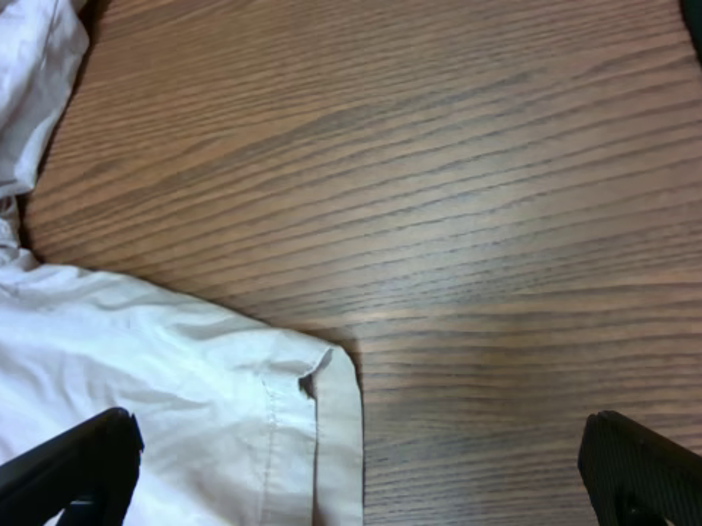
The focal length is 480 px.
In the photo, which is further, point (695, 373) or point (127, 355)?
point (127, 355)

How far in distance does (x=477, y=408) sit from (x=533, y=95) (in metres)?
0.174

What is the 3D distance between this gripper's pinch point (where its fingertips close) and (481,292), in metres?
0.180

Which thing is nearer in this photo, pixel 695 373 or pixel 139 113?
pixel 695 373

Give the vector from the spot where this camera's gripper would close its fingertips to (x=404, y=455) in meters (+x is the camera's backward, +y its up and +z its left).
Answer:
(-0.170, -0.073, -0.028)

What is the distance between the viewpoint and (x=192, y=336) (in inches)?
11.69

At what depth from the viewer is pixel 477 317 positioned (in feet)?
0.851

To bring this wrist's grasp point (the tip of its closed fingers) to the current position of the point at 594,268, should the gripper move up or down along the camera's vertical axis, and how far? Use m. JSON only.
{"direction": "up", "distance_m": 0.032}

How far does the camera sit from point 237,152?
29.6 centimetres

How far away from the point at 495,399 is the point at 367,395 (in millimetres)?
70

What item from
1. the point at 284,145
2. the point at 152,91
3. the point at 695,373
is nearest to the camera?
the point at 695,373

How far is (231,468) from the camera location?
28.8 centimetres

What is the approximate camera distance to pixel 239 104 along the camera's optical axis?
297 mm

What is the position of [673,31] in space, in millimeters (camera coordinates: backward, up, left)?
(-243, 122, -169)

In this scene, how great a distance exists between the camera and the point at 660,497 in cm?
7.1

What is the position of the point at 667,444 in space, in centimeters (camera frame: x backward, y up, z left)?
(-7.4, -2.9, -5.1)

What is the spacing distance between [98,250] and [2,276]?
7.9cm

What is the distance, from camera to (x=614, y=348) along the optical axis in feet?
0.798

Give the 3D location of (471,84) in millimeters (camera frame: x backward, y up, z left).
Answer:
(-265, 101, -68)

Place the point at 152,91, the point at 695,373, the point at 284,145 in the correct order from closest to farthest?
the point at 695,373 → the point at 284,145 → the point at 152,91

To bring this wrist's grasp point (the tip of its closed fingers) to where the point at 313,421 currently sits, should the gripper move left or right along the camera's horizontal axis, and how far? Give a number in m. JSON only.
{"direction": "left", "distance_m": 0.023}

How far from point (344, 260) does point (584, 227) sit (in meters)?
0.132

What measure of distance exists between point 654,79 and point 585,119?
1.54 inches

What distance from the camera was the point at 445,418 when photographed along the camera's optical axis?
0.857ft

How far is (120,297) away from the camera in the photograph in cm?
31.0

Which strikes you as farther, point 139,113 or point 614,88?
point 139,113

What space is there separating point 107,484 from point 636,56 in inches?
11.58
